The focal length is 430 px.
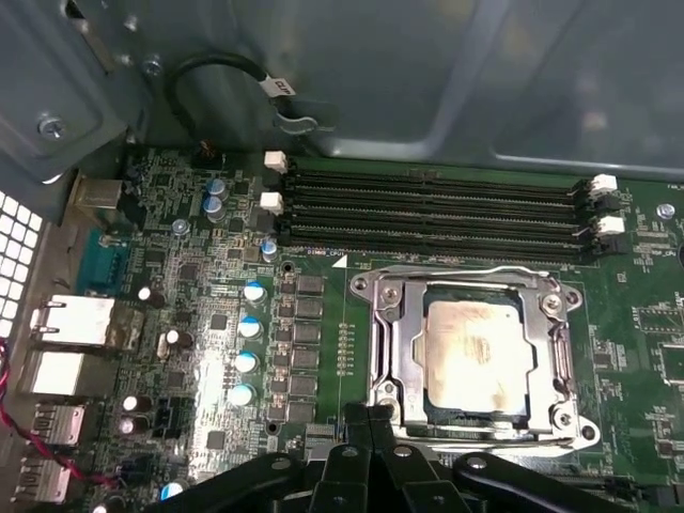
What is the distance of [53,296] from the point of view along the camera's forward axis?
0.149 metres

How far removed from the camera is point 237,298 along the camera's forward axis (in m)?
0.180

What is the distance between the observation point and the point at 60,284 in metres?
0.158

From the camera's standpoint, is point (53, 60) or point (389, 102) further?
point (389, 102)

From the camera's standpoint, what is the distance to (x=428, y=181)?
200 millimetres

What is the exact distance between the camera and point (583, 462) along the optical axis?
0.166 m

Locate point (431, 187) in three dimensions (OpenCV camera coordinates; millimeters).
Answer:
(43, -34, 199)

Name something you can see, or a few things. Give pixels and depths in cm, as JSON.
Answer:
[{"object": "cpu cover", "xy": [470, 282], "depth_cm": 18.3}]

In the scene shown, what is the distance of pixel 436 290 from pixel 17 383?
157 millimetres

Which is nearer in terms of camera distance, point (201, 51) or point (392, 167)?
point (201, 51)

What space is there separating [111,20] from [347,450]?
14.7 centimetres

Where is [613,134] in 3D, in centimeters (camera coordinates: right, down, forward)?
(11.8, -5.4, 18.0)

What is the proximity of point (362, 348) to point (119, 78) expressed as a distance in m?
0.134

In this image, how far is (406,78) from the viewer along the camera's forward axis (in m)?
0.160

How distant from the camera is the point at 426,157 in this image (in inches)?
8.03

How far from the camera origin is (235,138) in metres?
0.196

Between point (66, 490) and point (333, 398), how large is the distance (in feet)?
0.319

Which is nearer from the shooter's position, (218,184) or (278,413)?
(278,413)
